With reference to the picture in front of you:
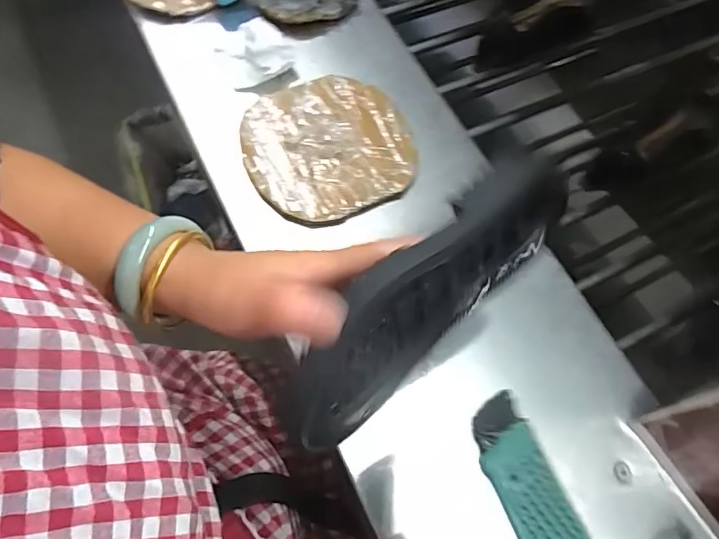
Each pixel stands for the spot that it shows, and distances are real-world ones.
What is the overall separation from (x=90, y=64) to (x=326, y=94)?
59.07 inches

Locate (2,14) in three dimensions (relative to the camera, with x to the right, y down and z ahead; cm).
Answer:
(-108.9, -77.7, 155.7)

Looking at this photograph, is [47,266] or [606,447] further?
[606,447]

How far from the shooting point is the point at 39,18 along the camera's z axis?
61.78 inches

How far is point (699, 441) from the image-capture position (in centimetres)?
34.7

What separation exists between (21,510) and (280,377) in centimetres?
33.0

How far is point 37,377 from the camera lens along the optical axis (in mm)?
209

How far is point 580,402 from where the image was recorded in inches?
16.92

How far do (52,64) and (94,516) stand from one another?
1.85 meters

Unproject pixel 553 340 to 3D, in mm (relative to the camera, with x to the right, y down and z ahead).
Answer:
(167, 61, 439)

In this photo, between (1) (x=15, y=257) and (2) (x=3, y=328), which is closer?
(2) (x=3, y=328)

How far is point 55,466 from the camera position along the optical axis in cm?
20.7

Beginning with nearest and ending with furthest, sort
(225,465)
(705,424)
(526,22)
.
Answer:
(705,424)
(225,465)
(526,22)

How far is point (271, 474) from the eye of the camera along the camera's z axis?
0.40 metres

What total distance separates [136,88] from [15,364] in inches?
66.97

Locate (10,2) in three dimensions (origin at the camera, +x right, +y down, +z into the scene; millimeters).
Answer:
(-1053, -807, 1543)

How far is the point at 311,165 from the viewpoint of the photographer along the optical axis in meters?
0.45

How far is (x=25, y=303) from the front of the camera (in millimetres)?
215

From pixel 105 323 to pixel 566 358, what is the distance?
358 mm

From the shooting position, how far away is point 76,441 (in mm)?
214

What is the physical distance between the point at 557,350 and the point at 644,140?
24.4cm

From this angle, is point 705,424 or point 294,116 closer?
point 705,424

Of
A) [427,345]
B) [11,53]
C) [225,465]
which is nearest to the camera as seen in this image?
[427,345]
